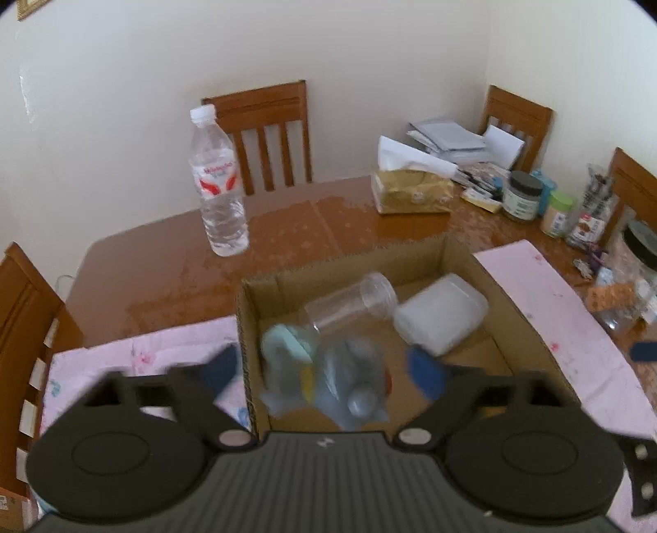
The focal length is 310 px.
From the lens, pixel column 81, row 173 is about 888 millimeters away.
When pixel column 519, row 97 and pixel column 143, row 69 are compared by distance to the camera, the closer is pixel column 143, row 69.
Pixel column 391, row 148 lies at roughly 447 millimeters from the camera.
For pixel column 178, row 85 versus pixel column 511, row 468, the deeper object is pixel column 178, row 85.
